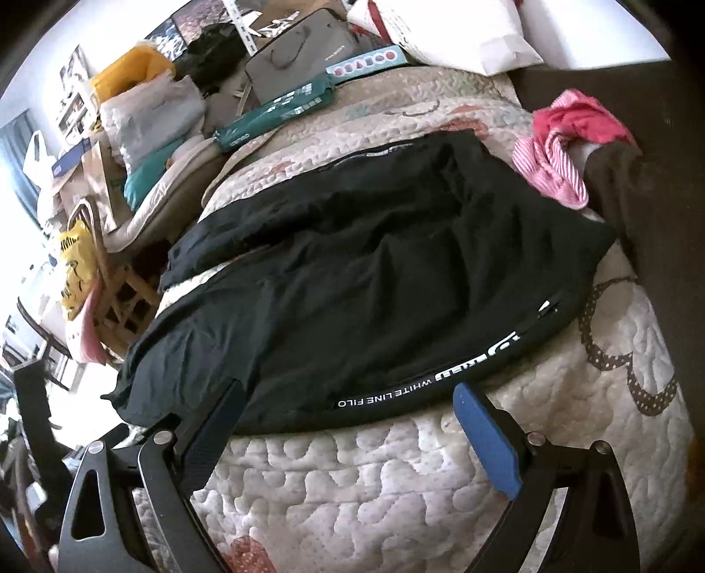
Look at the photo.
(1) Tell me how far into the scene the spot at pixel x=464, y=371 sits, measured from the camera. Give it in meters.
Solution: 0.130
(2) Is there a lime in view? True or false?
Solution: false
